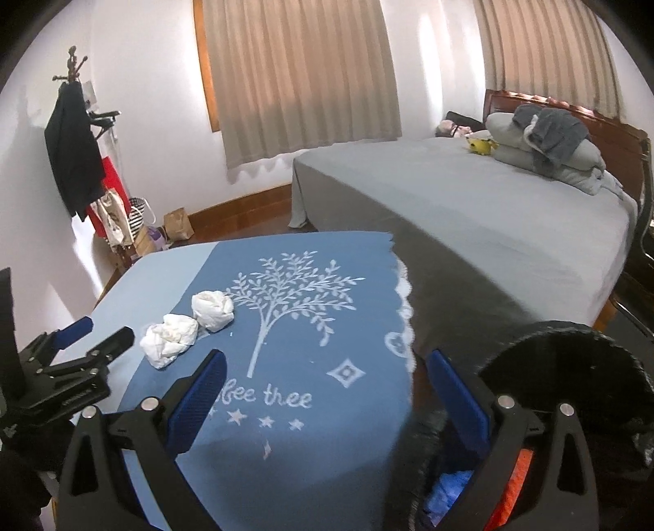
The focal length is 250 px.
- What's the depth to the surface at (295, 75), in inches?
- Approx. 61.0 in.
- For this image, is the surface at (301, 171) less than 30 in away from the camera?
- No.
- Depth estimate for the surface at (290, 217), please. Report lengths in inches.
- Approx. 76.9 in.
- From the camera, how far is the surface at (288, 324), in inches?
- Approx. 11.0 in.
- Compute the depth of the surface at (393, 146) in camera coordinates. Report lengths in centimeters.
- Approx. 144.3 cm.
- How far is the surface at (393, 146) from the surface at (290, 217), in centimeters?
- Approx. 96.2 cm.
